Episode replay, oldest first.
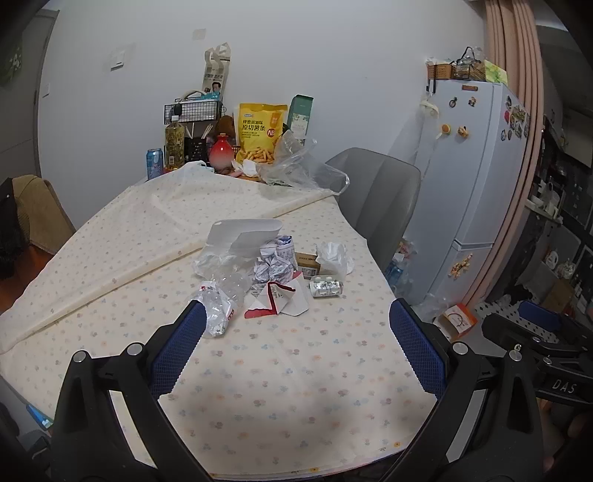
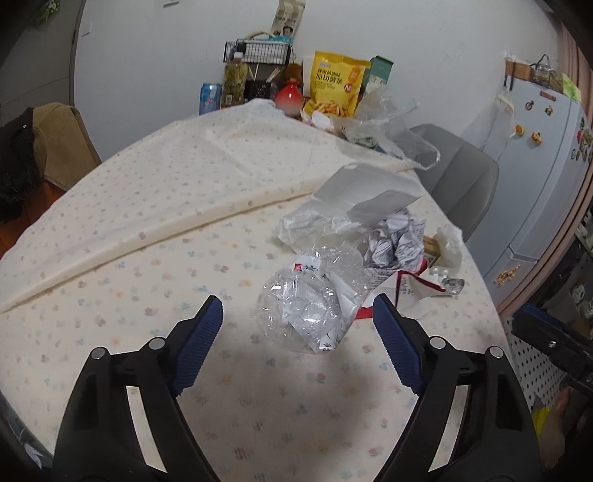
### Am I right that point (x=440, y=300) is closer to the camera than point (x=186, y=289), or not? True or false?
false

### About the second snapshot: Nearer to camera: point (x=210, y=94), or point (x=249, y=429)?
point (x=249, y=429)

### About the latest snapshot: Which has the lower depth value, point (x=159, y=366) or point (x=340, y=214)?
point (x=159, y=366)

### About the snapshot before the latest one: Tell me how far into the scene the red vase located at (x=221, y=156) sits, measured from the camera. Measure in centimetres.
81.3 centimetres

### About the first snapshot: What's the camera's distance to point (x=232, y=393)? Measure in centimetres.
18.4 centimetres

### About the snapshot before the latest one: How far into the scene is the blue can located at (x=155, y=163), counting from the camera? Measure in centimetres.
65.2 centimetres

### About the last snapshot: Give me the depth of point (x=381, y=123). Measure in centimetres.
41.1 centimetres

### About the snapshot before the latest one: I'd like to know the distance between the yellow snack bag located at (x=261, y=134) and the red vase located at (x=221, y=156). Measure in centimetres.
18.5 centimetres

